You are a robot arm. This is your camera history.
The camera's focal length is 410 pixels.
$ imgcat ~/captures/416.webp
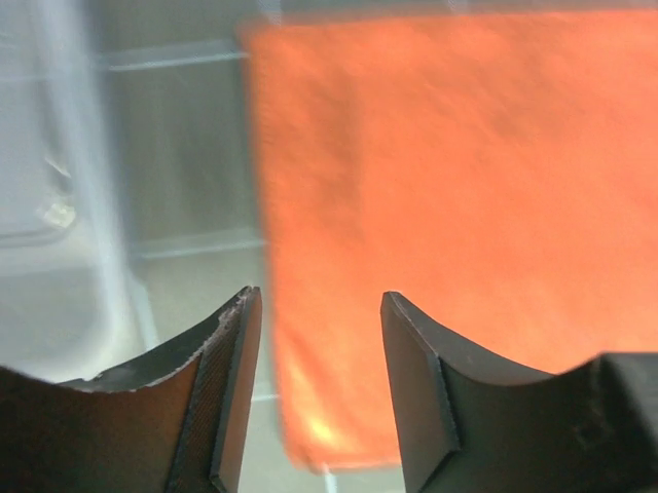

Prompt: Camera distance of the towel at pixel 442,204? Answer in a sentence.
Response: The camera is 256 mm from the towel at pixel 442,204.

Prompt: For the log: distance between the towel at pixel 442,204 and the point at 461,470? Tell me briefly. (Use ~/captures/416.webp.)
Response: Close to 204 mm.

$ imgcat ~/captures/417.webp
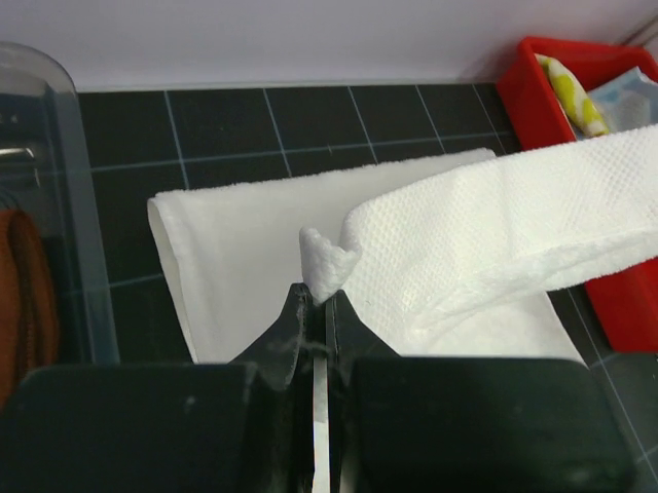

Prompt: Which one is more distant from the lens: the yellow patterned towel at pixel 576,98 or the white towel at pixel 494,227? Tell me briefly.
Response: the yellow patterned towel

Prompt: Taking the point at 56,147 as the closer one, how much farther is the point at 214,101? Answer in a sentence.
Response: I'd say 147 mm.

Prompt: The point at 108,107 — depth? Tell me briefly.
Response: 378 mm.

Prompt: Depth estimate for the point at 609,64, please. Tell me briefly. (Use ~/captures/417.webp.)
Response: About 628 mm from the camera.

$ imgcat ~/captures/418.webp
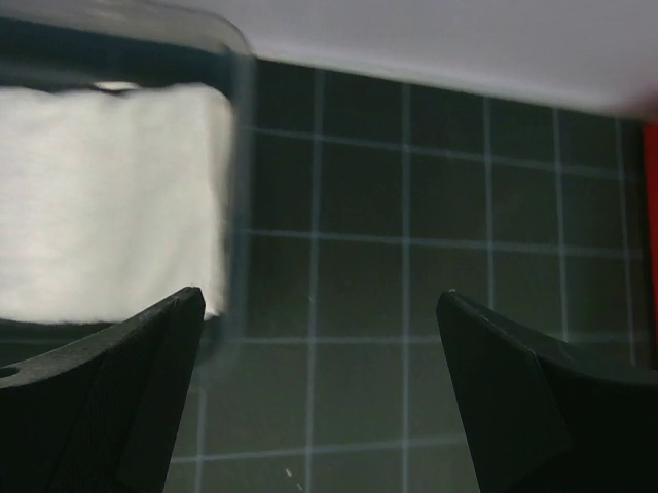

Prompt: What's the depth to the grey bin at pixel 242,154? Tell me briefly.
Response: About 413 mm.

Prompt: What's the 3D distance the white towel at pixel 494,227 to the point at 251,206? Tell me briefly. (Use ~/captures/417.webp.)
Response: About 232 mm.

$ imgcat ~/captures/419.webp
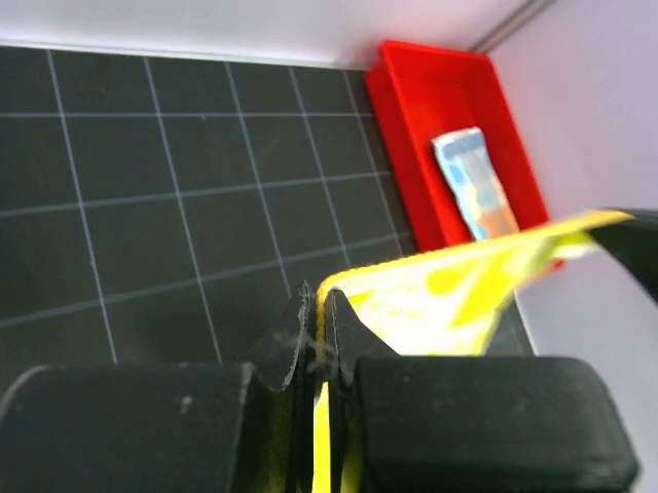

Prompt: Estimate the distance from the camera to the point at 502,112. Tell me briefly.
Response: Roughly 788 mm from the viewpoint.

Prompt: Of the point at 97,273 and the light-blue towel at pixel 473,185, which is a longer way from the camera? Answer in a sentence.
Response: The light-blue towel at pixel 473,185 is the farther one.

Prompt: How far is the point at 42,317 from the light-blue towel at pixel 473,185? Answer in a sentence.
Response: I get 679 mm.

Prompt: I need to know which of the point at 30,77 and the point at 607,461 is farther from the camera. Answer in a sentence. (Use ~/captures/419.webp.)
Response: The point at 30,77 is the more distant one.

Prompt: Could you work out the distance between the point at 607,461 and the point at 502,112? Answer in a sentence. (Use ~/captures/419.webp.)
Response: That's roughly 871 mm.

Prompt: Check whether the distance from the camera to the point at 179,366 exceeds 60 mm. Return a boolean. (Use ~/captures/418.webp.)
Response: True

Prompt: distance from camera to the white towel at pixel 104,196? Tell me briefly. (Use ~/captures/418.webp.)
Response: 332 mm.

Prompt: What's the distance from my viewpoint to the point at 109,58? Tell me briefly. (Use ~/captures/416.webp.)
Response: Looks like 222 mm.

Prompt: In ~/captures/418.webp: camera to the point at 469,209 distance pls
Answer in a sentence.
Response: That's 475 mm.

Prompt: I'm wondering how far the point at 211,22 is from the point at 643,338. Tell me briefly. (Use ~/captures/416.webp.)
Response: Estimated: 357 mm.

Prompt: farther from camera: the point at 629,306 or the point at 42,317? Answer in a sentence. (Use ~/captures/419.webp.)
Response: It would be the point at 629,306.

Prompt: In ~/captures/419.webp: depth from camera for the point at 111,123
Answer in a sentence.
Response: I'd say 478 mm.

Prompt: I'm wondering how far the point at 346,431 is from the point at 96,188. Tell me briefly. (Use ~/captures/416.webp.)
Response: roughly 232 mm

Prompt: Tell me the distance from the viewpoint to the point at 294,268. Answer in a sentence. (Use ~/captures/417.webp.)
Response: The camera is 381 mm from the point at 294,268.

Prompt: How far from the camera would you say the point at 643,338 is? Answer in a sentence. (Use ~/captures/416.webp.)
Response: It's 290 mm away.

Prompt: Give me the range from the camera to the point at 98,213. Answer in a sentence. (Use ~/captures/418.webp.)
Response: The depth is 331 mm.

